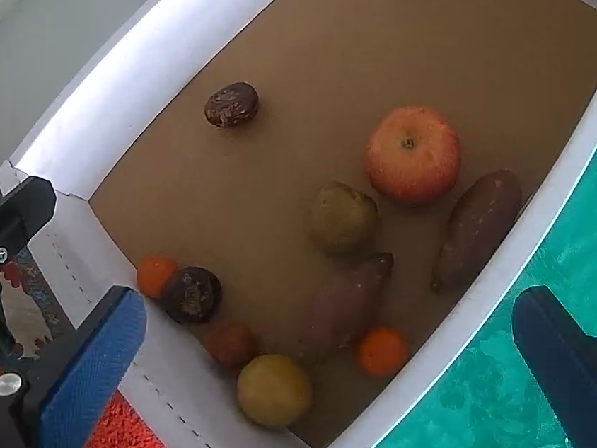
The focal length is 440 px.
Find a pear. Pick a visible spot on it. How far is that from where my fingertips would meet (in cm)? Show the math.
Where the fingertips would meet: at (330, 285), depth: about 12.9 cm
Pear: at (342, 219), depth: about 30.5 cm
Forward = object depth - fingertip depth = 30.5 - 12.9 = 17.6 cm
Right of the fingertips: about 1.0 cm
Down from the fingertips: about 0.2 cm
Straight-line distance = sqrt(forward^2 + right^2 + down^2) = sqrt(17.6^2 + 1.0^2 + 0.2^2) = 17.6 cm
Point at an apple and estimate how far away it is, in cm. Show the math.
Pixel: (414, 153)
Opposite edges: (412, 105), (412, 205)
Size in the image = 205 - 105 = 100 px
True size: about 7.0 cm
Depth = focal length * true size / size in the image = 440 * 7.0 / 100 = 30.8 cm
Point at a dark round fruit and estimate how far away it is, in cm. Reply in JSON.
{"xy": [193, 295], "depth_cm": 30.7}
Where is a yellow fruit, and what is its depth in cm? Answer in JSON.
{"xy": [274, 389], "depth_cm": 25.9}
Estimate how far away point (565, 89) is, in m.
0.327
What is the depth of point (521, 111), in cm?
32.8
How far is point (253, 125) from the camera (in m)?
0.368
